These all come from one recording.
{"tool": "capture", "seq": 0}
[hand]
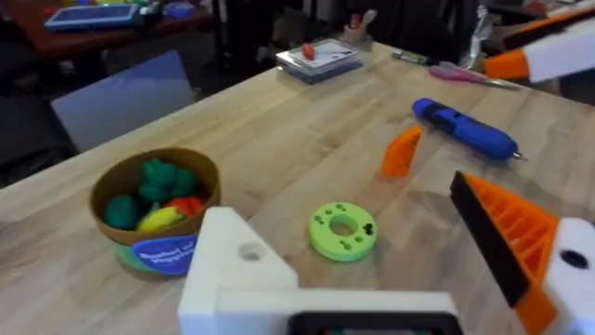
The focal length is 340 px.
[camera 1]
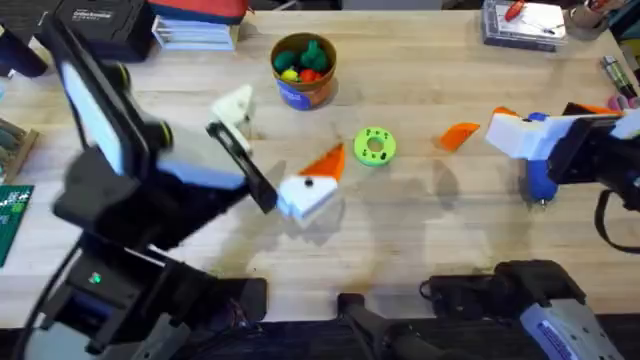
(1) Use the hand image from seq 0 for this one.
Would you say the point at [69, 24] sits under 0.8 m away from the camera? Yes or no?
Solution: no
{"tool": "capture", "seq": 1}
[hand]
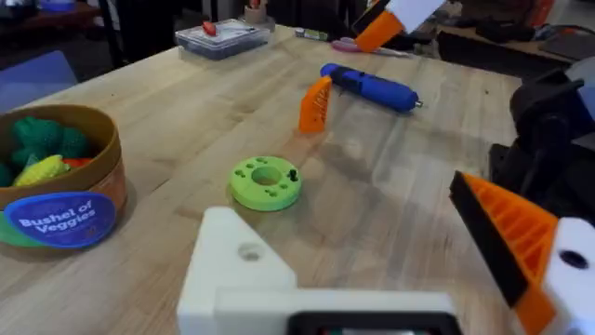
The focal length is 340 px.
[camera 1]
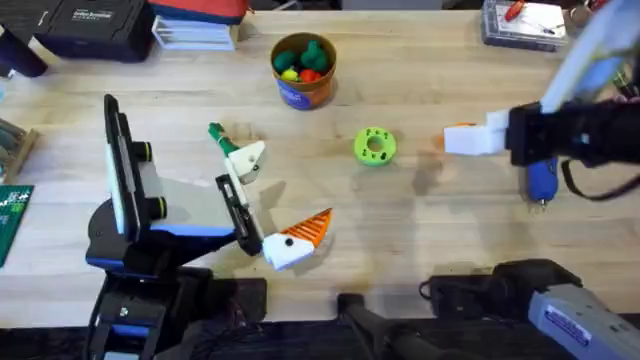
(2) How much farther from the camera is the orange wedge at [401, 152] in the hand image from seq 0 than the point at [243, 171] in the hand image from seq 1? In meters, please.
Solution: 0.096 m
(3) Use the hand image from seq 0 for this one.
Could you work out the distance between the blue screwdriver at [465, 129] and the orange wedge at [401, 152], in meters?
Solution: 0.175 m
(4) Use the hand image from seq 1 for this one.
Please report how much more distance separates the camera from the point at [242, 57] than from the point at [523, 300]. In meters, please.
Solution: 0.675 m
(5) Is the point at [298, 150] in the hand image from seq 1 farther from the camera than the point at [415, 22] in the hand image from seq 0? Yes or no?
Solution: no
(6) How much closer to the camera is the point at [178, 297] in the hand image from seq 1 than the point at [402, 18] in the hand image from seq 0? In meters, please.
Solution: 1.541 m
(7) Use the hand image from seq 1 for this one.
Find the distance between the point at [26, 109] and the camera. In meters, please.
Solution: 0.346 m
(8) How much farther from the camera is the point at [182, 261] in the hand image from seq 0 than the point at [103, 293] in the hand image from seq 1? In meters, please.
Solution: 0.075 m
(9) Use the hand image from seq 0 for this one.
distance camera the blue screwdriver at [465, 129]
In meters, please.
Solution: 0.607 m
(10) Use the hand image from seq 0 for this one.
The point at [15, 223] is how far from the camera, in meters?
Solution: 0.452 m
